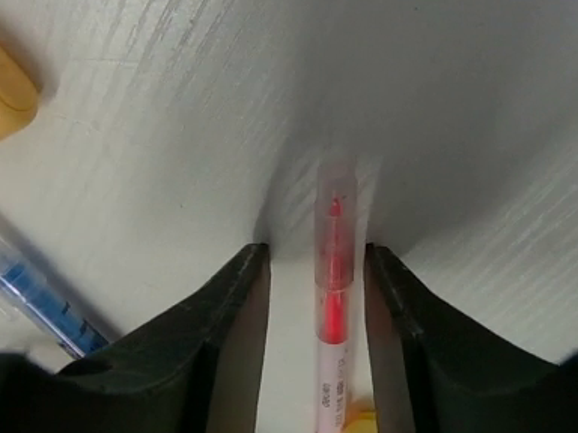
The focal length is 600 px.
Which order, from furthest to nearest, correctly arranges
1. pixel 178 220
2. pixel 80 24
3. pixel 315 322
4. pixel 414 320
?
pixel 315 322 → pixel 178 220 → pixel 80 24 → pixel 414 320

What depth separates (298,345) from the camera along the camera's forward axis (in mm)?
174

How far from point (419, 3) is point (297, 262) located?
72mm

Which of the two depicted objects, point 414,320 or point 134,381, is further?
point 414,320

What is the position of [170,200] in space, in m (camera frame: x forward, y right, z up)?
(0.143, -0.028, 0.004)

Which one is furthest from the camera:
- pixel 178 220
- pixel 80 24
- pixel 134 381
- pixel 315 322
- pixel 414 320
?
pixel 315 322

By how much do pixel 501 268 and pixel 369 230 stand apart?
0.04m

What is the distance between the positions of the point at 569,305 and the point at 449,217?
4.4cm

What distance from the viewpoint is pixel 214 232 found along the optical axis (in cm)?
14.8

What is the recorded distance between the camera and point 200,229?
0.486ft

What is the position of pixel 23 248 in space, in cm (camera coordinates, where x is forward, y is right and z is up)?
(16.0, -7.0, -0.8)

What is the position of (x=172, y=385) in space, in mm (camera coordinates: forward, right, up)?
(63, -12, -17)

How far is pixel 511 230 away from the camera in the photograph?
0.448 feet

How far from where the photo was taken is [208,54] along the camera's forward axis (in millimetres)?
116

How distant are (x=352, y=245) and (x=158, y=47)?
6.5 cm

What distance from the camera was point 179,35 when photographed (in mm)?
114

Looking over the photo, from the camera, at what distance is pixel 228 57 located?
0.382ft

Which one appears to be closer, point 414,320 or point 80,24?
point 414,320

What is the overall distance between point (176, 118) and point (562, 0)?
0.08 m

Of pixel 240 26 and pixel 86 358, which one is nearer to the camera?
pixel 86 358

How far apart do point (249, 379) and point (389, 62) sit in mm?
66

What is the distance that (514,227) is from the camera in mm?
136

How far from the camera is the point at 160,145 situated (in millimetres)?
133
